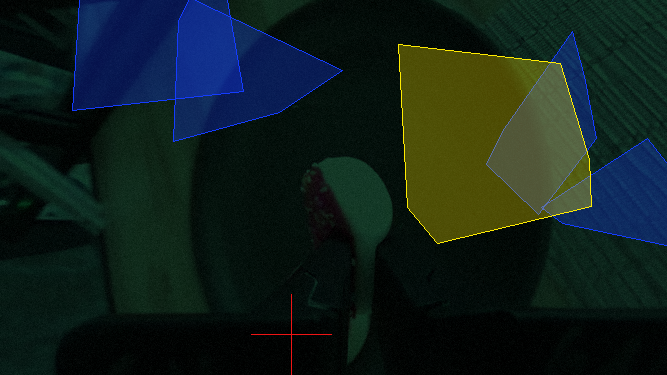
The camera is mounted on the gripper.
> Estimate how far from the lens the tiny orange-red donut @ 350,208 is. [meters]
0.092 metres
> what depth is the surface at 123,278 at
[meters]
0.321 metres
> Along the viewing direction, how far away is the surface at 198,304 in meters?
0.248 metres
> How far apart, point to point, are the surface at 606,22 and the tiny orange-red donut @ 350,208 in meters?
0.118 metres
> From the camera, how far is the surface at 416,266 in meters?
0.076 metres
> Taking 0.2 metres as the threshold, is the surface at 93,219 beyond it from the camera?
yes
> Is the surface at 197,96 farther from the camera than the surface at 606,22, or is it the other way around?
the surface at 197,96
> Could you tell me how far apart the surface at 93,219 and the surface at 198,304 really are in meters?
0.183 metres
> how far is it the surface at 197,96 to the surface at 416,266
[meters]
0.247 metres
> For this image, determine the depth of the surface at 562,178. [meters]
0.125 metres
